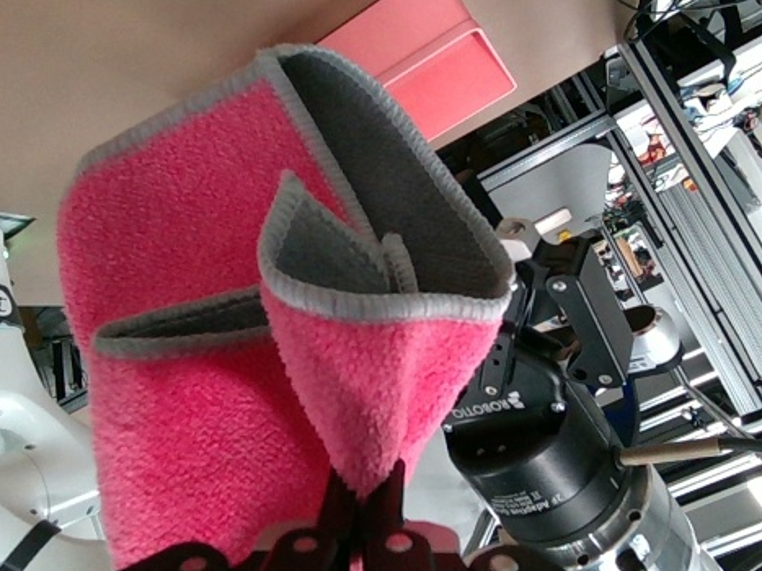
> What's the depth of the cloth at pixel x=287, y=284 in this frame?
[A] 18.4 centimeters [B] 12.8 centimeters [C] 26.5 centimeters
[B]
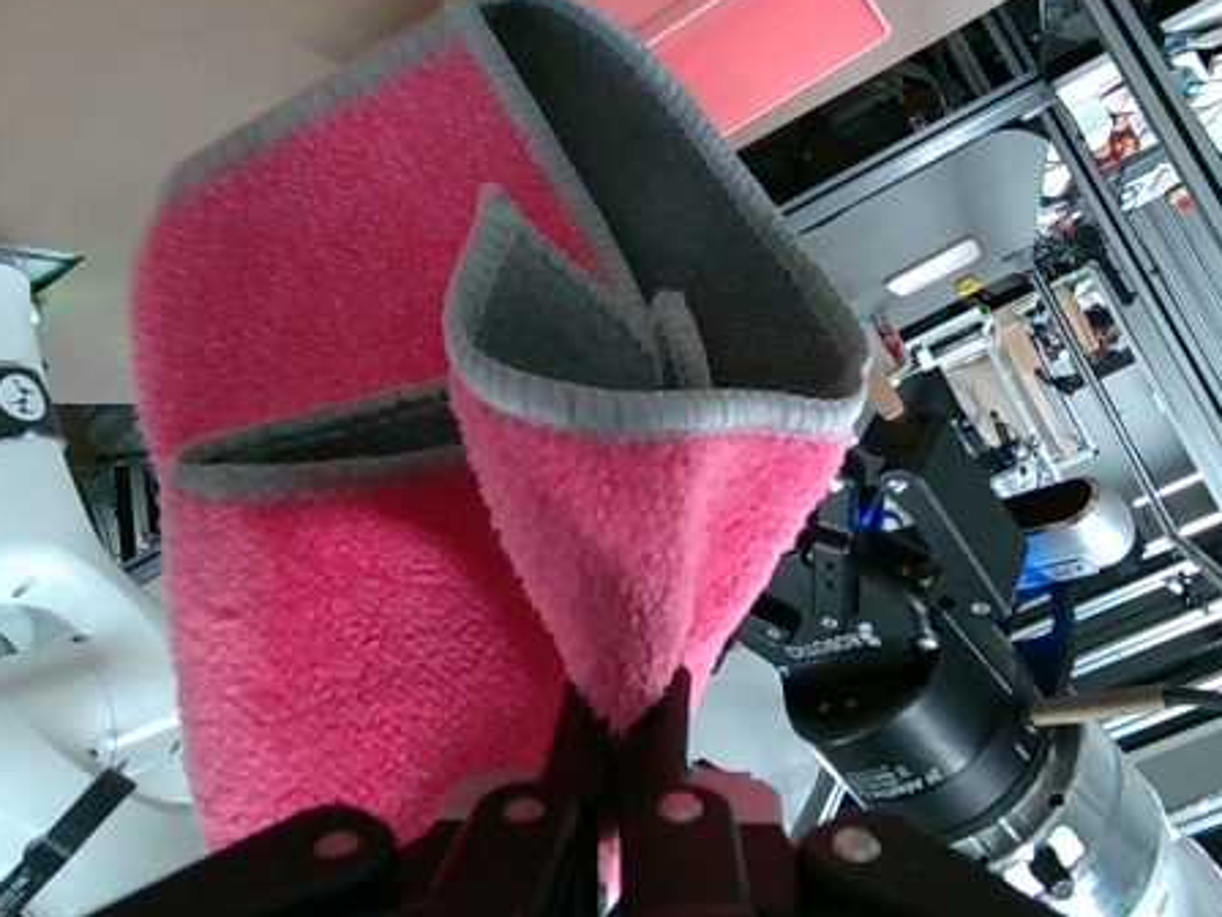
> What's the depth of the cloth at pixel x=500, y=369 in this frame?
[A] 8.1 centimeters [B] 13.0 centimeters
[B]
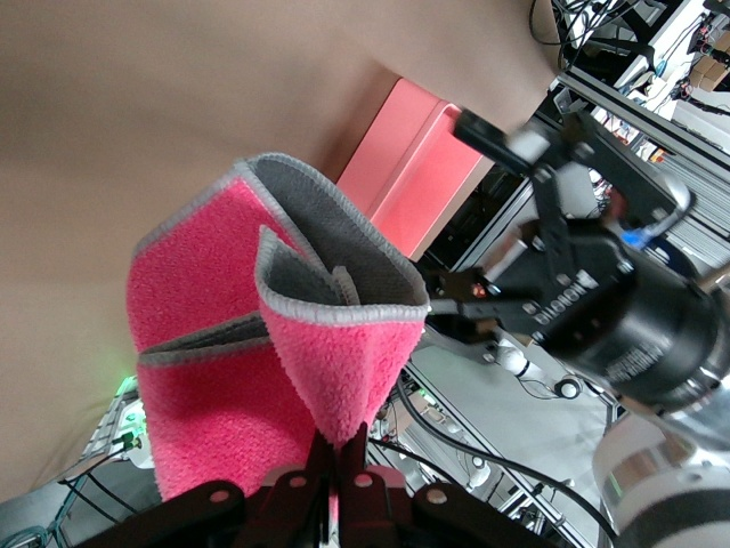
> What's the depth of the crimson-pink cloth at pixel x=277, y=314 in this frame?
[A] 6.2 centimeters [B] 2.9 centimeters [C] 27.3 centimeters [D] 13.0 centimeters
[D]
